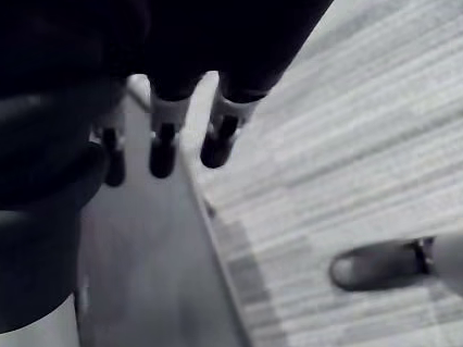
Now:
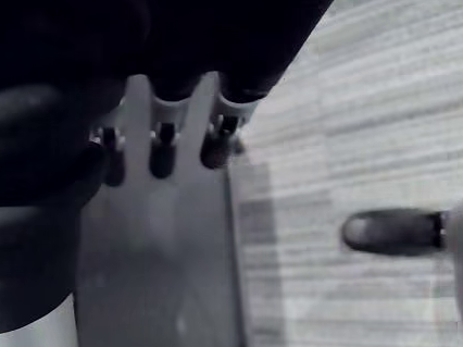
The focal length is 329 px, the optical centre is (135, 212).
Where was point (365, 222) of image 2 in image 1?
[350, 261]
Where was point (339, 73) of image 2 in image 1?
[284, 131]
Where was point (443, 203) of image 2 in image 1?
[416, 231]
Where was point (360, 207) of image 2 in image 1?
[340, 248]
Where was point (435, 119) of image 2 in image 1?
[380, 156]
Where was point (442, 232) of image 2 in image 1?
[428, 259]
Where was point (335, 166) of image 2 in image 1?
[305, 213]
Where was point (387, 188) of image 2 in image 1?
[359, 225]
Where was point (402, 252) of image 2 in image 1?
[394, 285]
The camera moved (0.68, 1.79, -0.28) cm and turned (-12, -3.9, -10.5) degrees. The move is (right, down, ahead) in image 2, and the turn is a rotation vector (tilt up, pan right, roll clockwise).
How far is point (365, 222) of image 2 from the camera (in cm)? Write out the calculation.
In image 1: (350, 261)
Lens distortion: small
With the camera's turn undone = (350, 261) rotated by (12, 3.9, 10.5) degrees = (371, 234)
Shift in y = 234 - 222 = 12 px
Pixels from centre = 234 - 212 = 22 px
Depth = (focal length × move down - pixels from centre × move ahead) / shift = (329 × 1.79 - 22 × (-0.28)) / 12 = (588.91 - (-6.16)) / 12 = 595.07 / 12 = 49.6 cm
